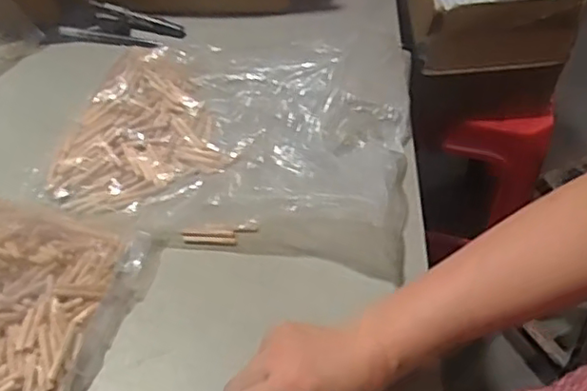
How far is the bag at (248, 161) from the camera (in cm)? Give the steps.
Edges: (56, 151), (406, 216)
Real span ≈ 36.0 cm
Apparent span = √((406 - 56)² + (216 - 151)²) = 356 px
Focal length ≈ 600 px
Depth = focal length × real span / apparent span = 600 × 36.0 / 356 = 60.7 cm
